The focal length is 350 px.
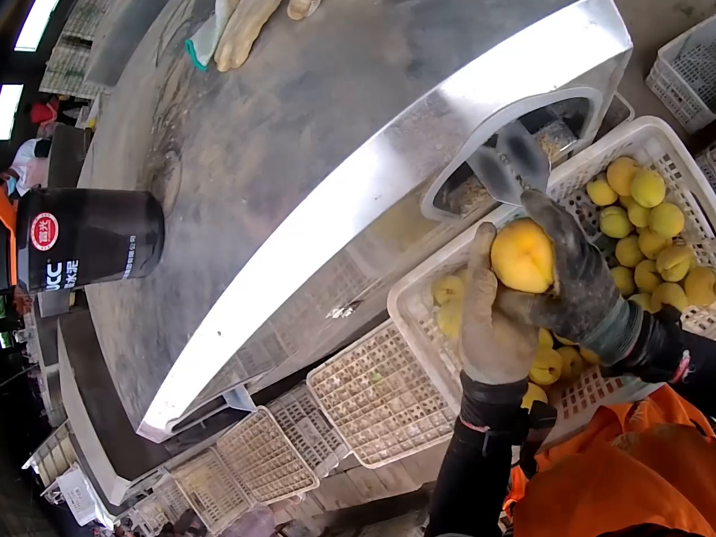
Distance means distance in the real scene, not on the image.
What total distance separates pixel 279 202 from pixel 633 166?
1.951ft

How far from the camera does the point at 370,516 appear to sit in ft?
5.15

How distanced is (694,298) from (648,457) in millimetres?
374

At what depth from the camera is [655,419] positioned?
32.0 cm

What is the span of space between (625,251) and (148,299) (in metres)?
0.80

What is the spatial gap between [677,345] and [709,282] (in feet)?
1.02

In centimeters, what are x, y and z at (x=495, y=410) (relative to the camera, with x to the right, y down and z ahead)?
(12.8, 13.8, 29.9)

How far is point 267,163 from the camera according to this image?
0.880 feet

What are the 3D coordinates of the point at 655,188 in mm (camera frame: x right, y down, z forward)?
(471, -147, 405)

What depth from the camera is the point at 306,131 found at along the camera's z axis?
248 mm

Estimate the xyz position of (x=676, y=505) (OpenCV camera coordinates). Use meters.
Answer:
(0.189, 0.154, 0.110)

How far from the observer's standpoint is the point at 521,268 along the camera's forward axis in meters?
0.27

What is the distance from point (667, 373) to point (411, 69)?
340mm

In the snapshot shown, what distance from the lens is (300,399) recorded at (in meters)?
1.23

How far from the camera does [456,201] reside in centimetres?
41.4

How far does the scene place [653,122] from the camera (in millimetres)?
328

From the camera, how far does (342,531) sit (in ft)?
5.46
